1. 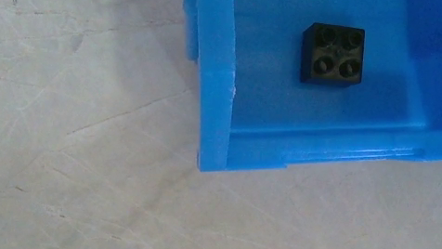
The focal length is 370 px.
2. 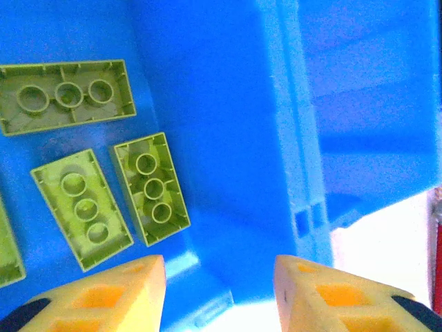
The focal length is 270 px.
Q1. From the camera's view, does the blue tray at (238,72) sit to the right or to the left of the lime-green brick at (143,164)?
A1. Right

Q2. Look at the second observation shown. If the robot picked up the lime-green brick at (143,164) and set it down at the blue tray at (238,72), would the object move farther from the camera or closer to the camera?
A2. Closer

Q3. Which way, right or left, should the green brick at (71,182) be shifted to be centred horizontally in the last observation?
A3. Right

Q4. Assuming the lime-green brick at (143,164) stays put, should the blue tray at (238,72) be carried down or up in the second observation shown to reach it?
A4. Down

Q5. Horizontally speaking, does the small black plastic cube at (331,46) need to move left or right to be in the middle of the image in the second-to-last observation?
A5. Left

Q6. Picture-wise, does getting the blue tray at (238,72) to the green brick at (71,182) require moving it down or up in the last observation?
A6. Down

